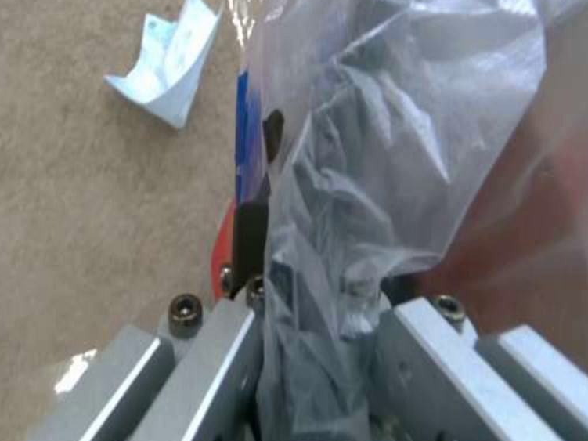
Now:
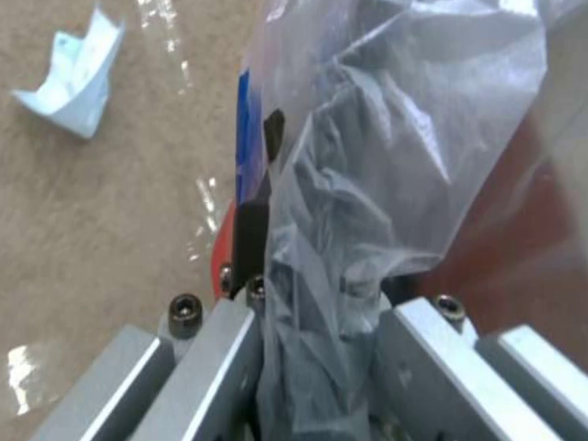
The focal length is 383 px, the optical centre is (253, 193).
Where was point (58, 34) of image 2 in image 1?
[148, 16]
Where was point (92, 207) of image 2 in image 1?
[182, 202]
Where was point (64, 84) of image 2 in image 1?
[154, 69]
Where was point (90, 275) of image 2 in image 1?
[180, 273]
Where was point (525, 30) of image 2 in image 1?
moved
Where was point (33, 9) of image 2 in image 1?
out of view
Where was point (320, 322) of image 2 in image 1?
moved
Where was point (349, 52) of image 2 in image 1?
moved
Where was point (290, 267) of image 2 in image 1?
moved
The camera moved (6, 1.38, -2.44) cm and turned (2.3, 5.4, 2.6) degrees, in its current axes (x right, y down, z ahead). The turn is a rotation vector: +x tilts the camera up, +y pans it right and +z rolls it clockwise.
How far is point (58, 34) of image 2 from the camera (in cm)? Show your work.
In image 1: (148, 16)
Lens distortion: small, but non-square pixels can throw off triangulation
Depth by eye ≈ 41.4 cm
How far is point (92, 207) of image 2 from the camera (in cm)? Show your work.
In image 1: (182, 202)
Lens distortion: small
With the camera's turn undone = (182, 202) rotated by (-2.3, -5.4, -2.6) degrees = (145, 222)
Shift in x = 145 − 92 = 53 px
Pixels from centre = 145 − 253 = -108 px
Depth = (focal length × move right − pixels from centre × move ahead) / shift = (383 × 6 − (-108) × (-2.44)) / 53 = (2298 − 263.52) / 53 = 2034.48 / 53 = 38.4 cm
